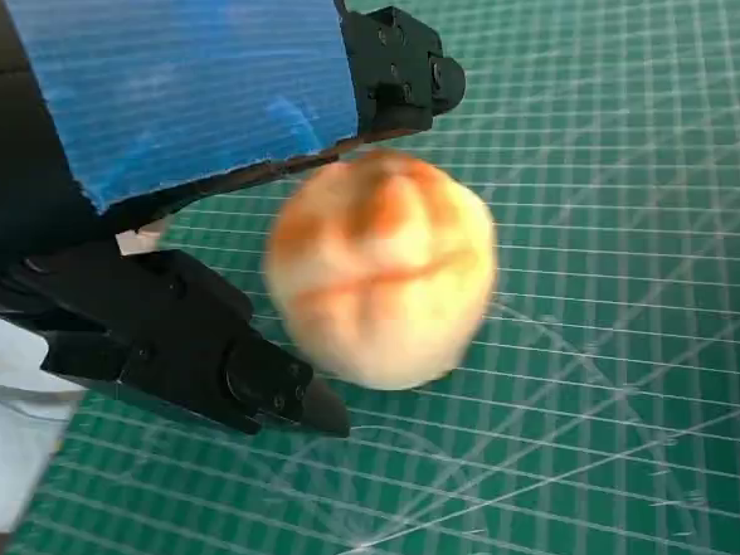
- What's the distance from my viewpoint to the surface at (648, 242)? [centimeters] Digits only.
= 15.6
- What's nearer the camera in this picture, the surface at (423, 429) or the surface at (514, 543)?
= surface at (514, 543)
- From this vantage point, how far off is the surface at (627, 113)? [centimeters] Digits only.
= 18.5
- Work out whether the surface at (553, 492) or the surface at (505, 39) is the more distant one.
= surface at (505, 39)
- dist the surface at (505, 39) to the surface at (553, 492)? [centimeters] Digits only.
= 19.2
